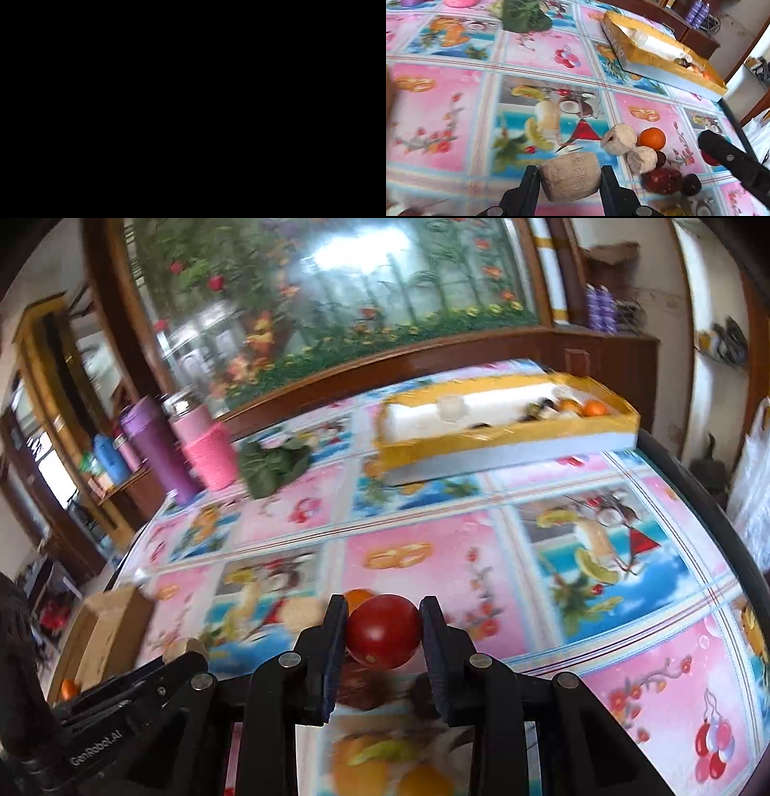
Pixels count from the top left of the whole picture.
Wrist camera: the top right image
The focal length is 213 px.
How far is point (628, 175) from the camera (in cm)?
20.3
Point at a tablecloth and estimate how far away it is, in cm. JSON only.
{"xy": [557, 49], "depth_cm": 31.6}
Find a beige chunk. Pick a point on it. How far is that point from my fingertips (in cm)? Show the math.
Where the fingertips would meet: pixel (569, 171), depth ≈ 13.1 cm
Beige chunk: pixel (571, 181), depth ≈ 11.0 cm
Forward = object depth − fingertip depth = 11.0 − 13.1 = -2.1 cm
Right of the fingertips ≈ 0.1 cm
Down from the fingertips ≈ 0.0 cm
Distance = √(forward² + right² + down²) = √((-2.1)² + 0.1² + 0.0²) = 2.1 cm
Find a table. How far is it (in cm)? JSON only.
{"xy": [536, 49], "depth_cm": 29.9}
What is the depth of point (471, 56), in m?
0.242
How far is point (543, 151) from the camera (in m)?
0.190
